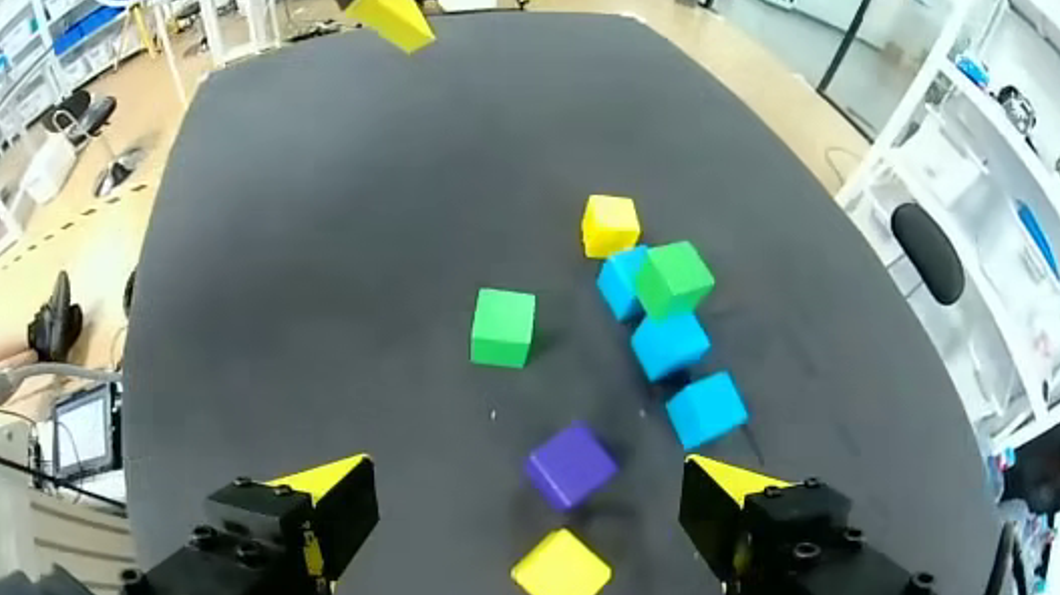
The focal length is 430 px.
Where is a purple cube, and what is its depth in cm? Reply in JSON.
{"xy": [568, 467], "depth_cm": 18.0}
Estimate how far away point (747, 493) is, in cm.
7.7
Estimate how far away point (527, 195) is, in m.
0.30
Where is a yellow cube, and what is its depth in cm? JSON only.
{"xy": [560, 573], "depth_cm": 15.3}
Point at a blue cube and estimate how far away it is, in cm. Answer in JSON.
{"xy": [707, 409], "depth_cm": 20.5}
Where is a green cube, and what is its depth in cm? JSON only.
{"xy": [505, 312], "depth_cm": 21.6}
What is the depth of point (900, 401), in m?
0.27
